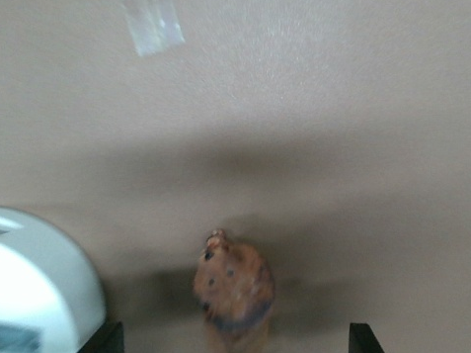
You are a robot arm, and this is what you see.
What's the depth to the lion statue at [235, 321]?
a: 6 inches b: 9 inches c: 3 inches
a
